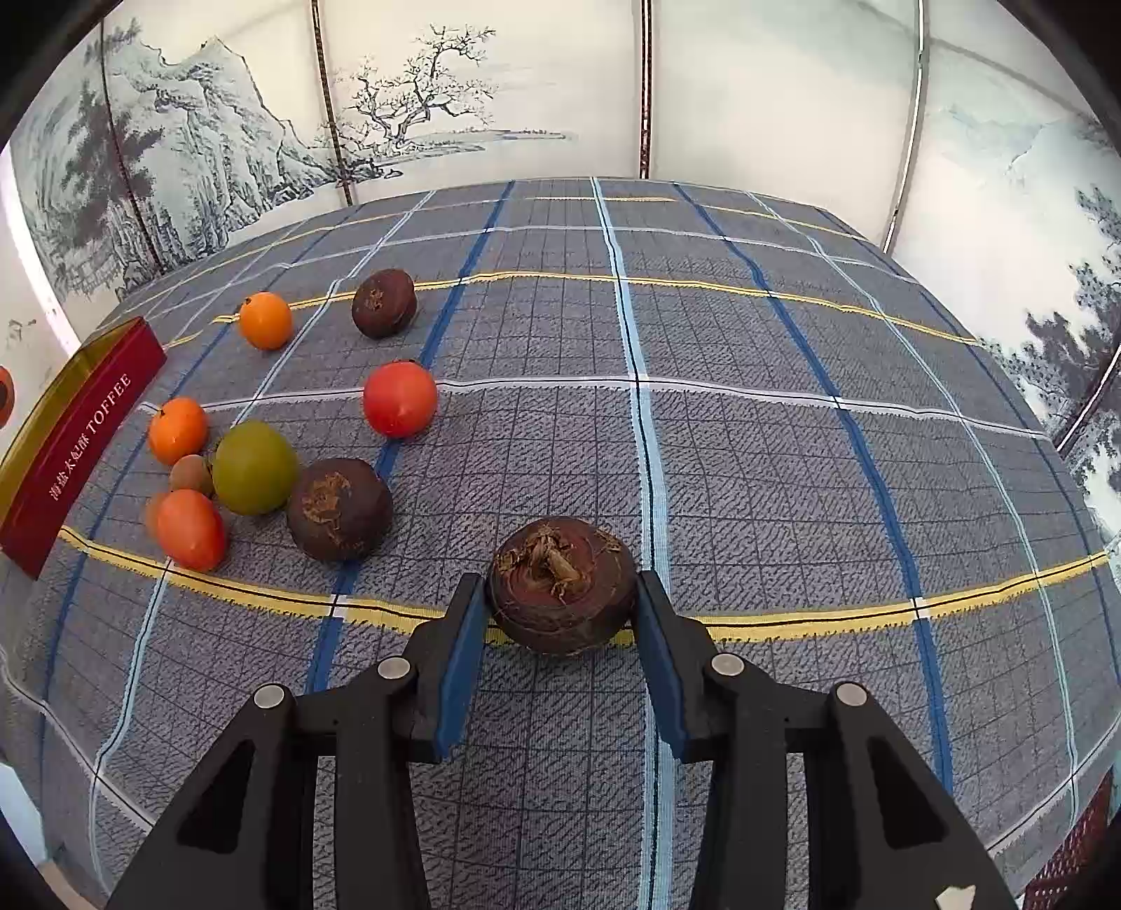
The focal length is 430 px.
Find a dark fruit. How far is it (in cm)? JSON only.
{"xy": [562, 579], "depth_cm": 10.7}
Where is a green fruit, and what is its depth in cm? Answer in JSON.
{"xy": [254, 469], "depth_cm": 13.1}
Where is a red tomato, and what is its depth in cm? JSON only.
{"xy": [399, 396], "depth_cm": 15.6}
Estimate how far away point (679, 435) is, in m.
0.168
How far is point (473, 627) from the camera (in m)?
0.095
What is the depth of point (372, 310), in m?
0.211
